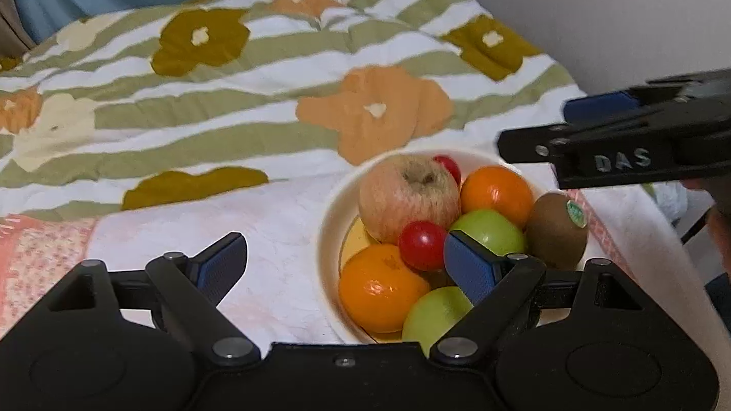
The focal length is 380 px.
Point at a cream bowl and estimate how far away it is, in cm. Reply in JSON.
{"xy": [334, 221], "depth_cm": 27.7}
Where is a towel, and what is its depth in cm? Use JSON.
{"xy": [209, 221], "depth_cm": 30.6}
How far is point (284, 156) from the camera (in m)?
0.60
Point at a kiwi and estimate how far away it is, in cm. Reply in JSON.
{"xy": [556, 229], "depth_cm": 21.3}
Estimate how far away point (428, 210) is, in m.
0.23
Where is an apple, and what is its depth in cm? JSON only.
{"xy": [406, 196], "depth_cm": 23.8}
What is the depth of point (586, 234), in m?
0.21
